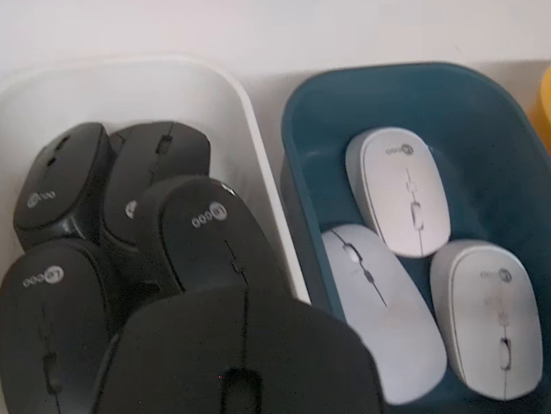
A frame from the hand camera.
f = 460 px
The stray mouse at pixel (481, 289) is approximately 6.1 centimeters in width.
